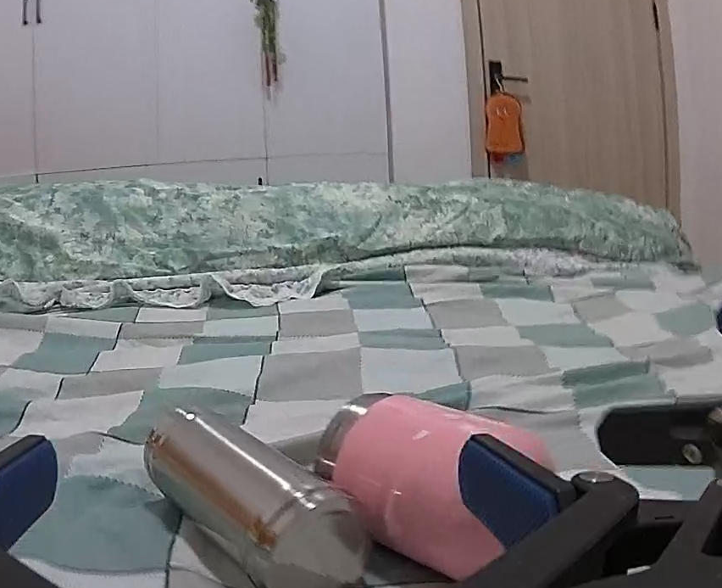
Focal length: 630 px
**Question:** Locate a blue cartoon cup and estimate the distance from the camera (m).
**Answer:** I can't answer that: there isn't a blue cartoon cup in the photo.

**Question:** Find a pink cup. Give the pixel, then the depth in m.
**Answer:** (419, 486), 0.288 m

